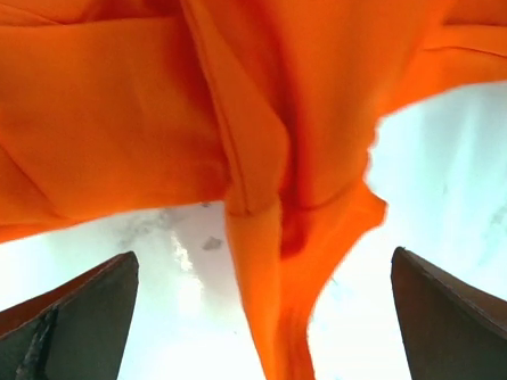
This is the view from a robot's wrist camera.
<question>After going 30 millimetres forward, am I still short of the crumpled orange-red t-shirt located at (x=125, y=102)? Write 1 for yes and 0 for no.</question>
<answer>1</answer>
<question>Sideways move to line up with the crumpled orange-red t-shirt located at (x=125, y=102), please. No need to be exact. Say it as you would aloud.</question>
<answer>Left by fifty millimetres.</answer>
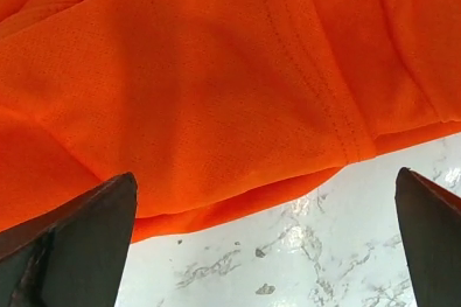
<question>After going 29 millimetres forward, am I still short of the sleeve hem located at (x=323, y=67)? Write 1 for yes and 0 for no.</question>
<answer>1</answer>
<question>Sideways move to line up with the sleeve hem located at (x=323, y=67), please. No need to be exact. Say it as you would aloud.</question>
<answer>Right by twenty-five millimetres.</answer>
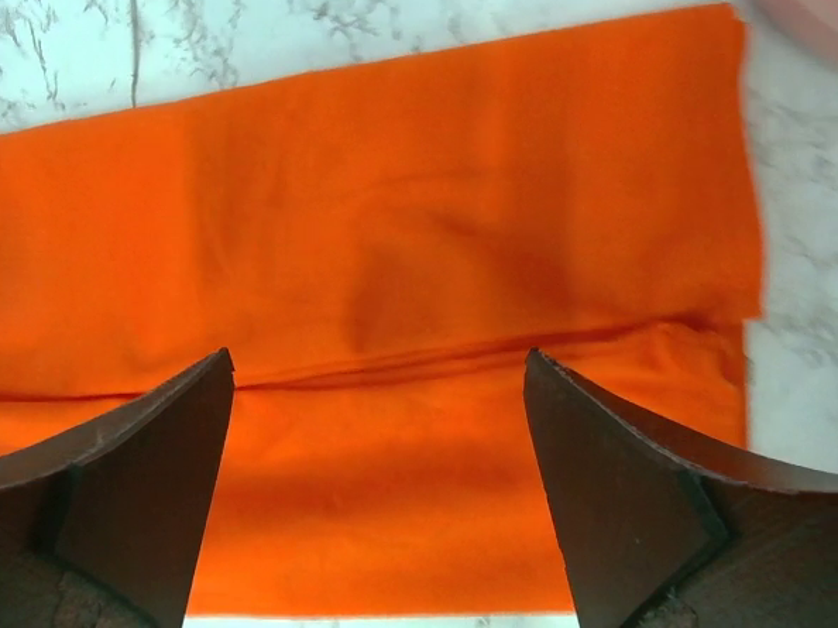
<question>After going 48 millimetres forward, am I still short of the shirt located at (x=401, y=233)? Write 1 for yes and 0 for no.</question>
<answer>1</answer>
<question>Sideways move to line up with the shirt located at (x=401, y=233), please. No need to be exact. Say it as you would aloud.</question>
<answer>Right by nine millimetres.</answer>
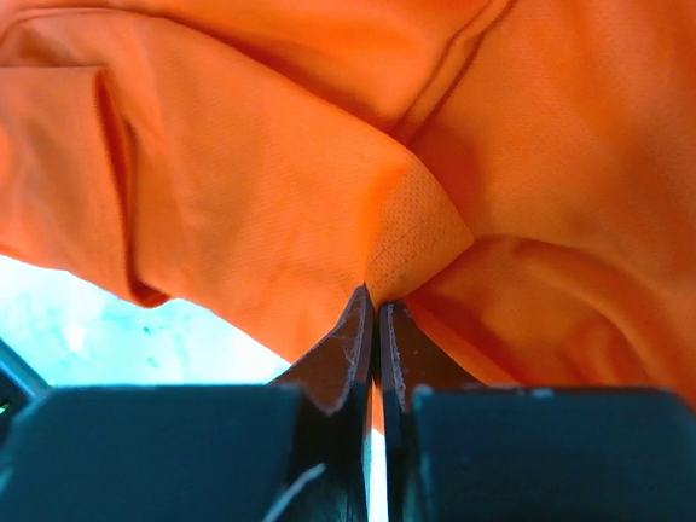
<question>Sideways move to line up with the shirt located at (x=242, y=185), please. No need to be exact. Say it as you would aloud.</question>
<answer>Left by forty-nine millimetres.</answer>
